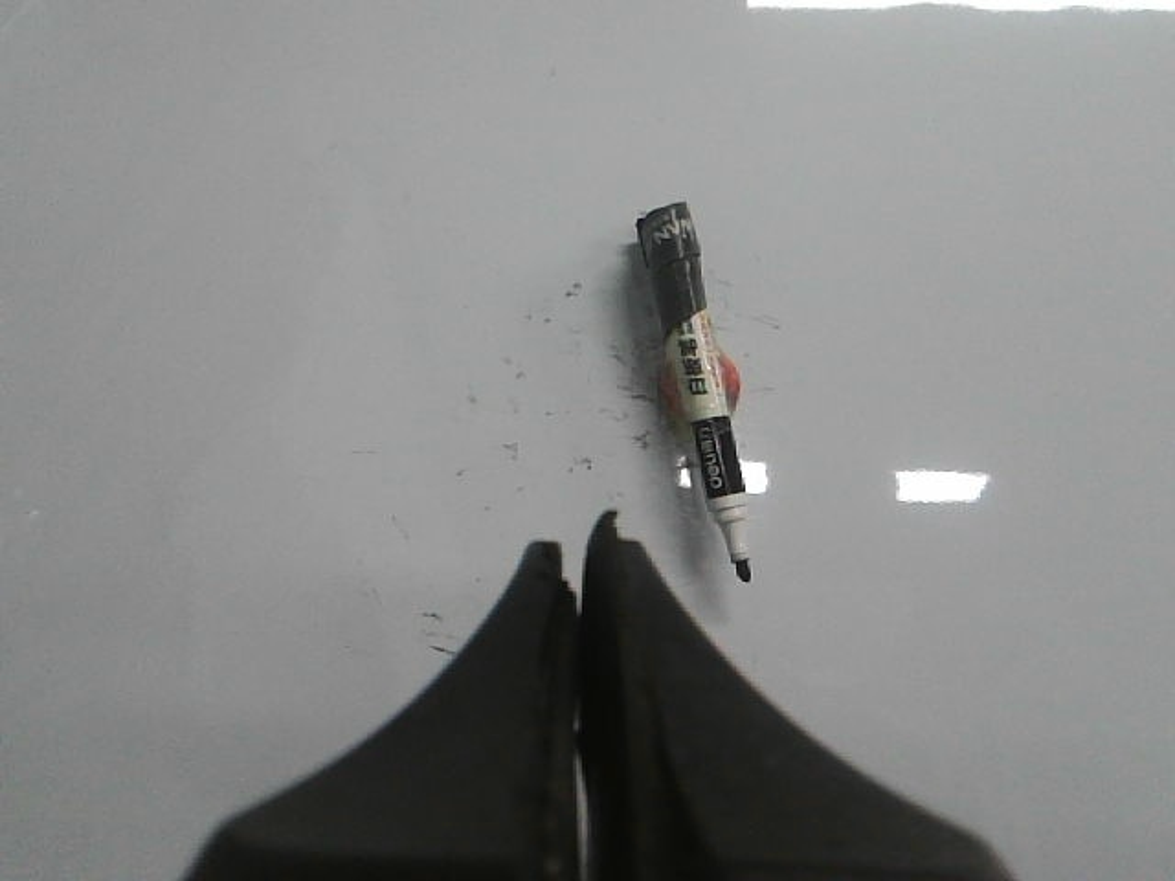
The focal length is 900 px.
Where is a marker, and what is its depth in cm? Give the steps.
Position in the image: (667, 234)
Opposite edges: (661, 208), (747, 580)
Size in pixels = sqrt((747 - 661)^2 + (580 - 208)^2) = 382 px
True size: about 14.0 cm
Depth = focal length * true size / size in pixels = 900 * 14.0 / 382 = 33.0 cm
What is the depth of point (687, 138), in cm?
36.5
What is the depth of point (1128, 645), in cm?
32.9
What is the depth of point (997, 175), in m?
0.356
